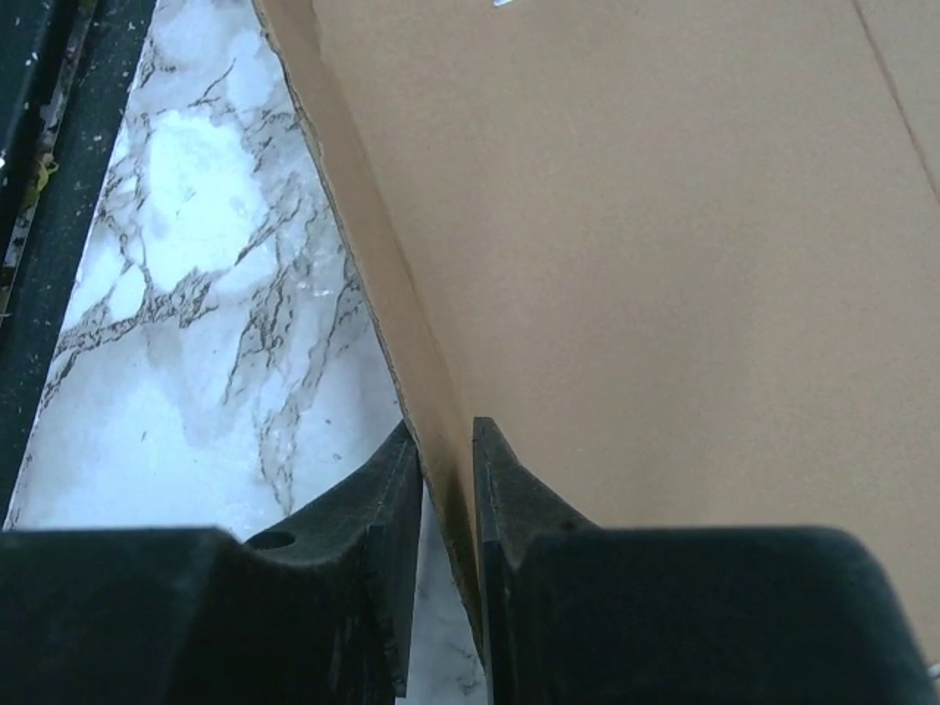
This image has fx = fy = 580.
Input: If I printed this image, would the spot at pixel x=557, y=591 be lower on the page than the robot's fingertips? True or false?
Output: true
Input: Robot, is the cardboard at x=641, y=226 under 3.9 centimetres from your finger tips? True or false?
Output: false
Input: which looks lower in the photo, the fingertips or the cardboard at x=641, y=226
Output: the fingertips
